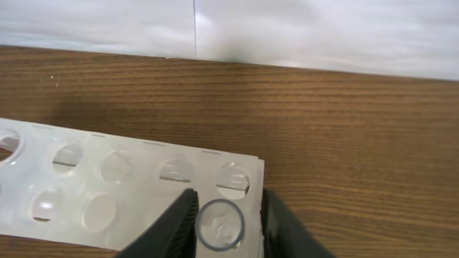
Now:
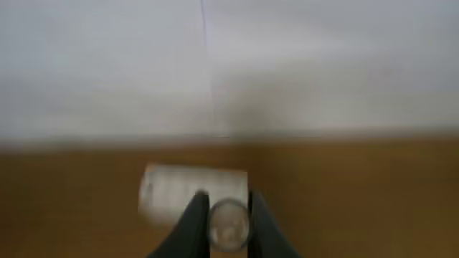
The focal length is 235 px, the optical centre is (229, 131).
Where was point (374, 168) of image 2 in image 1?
out of view
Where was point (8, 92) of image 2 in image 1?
out of view
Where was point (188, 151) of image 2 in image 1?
[132, 63]
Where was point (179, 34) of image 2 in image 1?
out of view
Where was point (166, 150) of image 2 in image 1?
[85, 56]
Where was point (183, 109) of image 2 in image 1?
out of view
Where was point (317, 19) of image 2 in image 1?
out of view
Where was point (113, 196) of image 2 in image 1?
out of view
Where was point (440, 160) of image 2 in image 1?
out of view
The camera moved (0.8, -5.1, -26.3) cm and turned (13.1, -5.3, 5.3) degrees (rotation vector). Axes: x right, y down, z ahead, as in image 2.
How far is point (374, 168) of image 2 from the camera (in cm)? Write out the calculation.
Same point in image 1: out of view, so can't triangulate
Depth ≈ 49.5 cm
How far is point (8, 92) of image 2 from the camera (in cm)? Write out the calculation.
Same point in image 1: out of view, so can't triangulate
Depth ≈ 40.3 cm
